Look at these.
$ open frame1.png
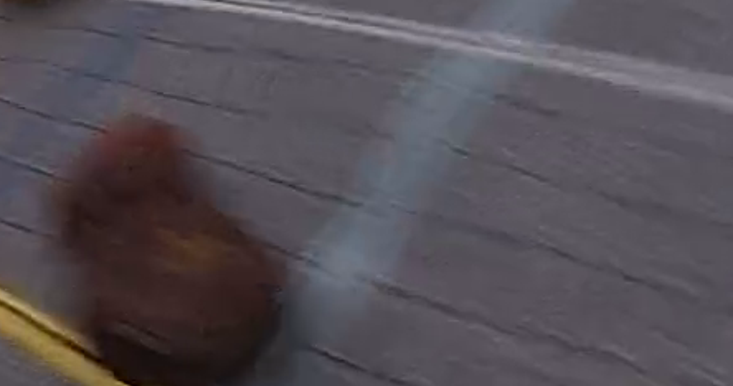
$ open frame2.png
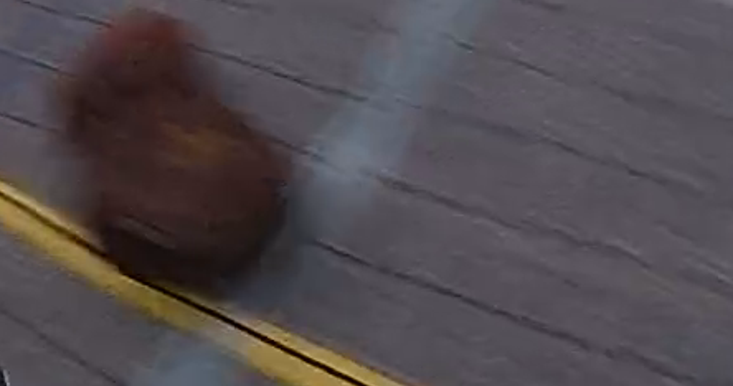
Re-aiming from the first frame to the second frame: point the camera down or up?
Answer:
down
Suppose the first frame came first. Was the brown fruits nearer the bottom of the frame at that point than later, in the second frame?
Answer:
yes
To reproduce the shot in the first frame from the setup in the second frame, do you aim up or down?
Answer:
up
